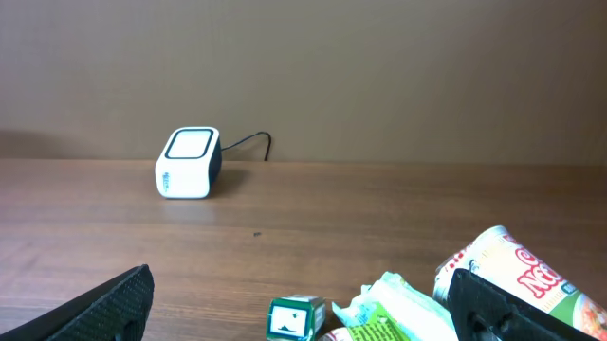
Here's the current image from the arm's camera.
range to the small green box located at (295, 317) (m):
0.206
the green pouch located at (398, 308) distance to camera (m):
0.258
closer one (the surface at (430, 193), the surface at (106, 125)):
surface at (430, 193)
range offset the surface at (446, 116) behind the surface at (432, 244) (m):
0.187
sensor-to-surface at (54, 42) distance (m):
0.583
the surface at (215, 181) camera distance (m):
0.568
distance the surface at (106, 125) to the surface at (432, 244) (m):
0.665
